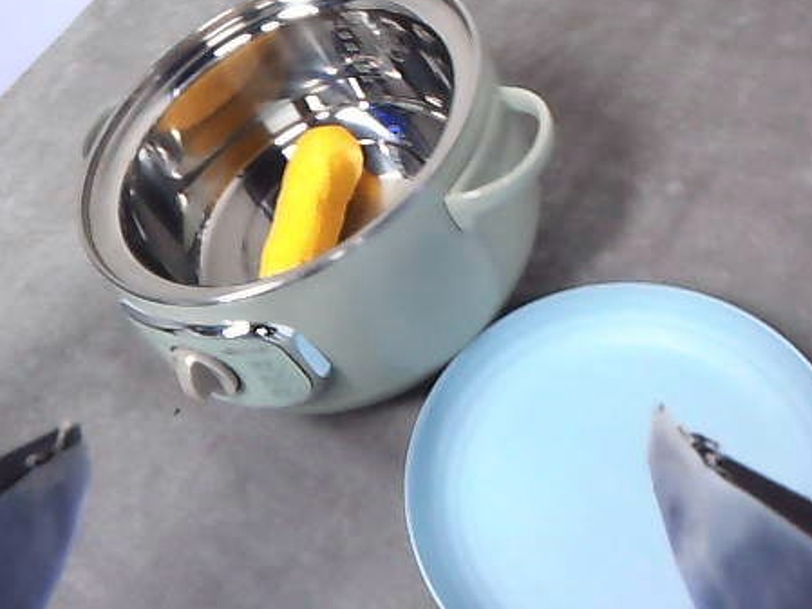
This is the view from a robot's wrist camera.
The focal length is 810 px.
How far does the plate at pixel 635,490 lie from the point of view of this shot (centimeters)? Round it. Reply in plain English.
The plate at pixel 635,490 is at a depth of 39 cm.
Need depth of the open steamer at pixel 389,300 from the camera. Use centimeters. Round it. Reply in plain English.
The open steamer at pixel 389,300 is at a depth of 39 cm.
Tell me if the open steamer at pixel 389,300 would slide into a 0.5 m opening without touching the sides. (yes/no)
Yes.
